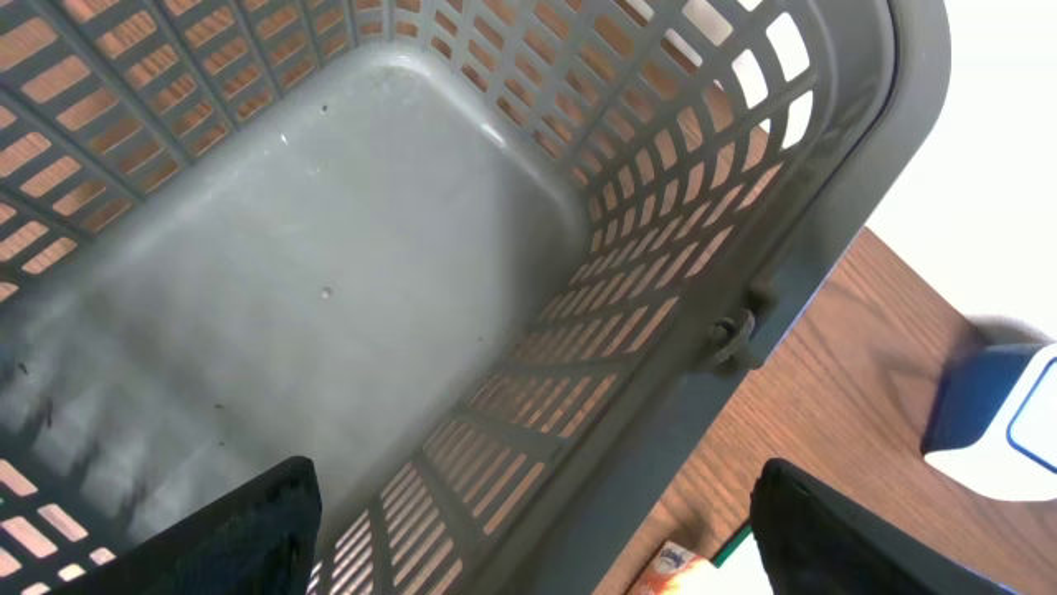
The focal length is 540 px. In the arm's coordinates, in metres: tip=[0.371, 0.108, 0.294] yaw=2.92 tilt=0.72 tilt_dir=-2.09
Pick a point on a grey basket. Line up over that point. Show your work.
Grey basket: pixel (453, 290)
Where the gripper would land: (425, 439)
Gap right in the image ~ 0.015 m
Gap up in the image ~ 0.103 m
Image right, in the arm's axes = (cos(yaw), sin(yaw)) = (cos(2.92), sin(2.92)) = (-0.976, 0.220)
Image up, in the arm's axes = (-sin(yaw), cos(yaw)) = (-0.220, -0.976)
Move = gap right * image right + gap up * image up = 0.015 * (-0.976, 0.220) + 0.103 * (-0.220, -0.976) = (-0.037, -0.097) m
Goal = tip + move = (0.371, 0.108) + (-0.037, -0.097) = (0.334, 0.011) m
Length of the move = sqrt((-0.037)**2 + (-0.097)**2) = 0.104 m
Lined up before moving (within 0.02 m)? 0.104 >= 0.02, so no
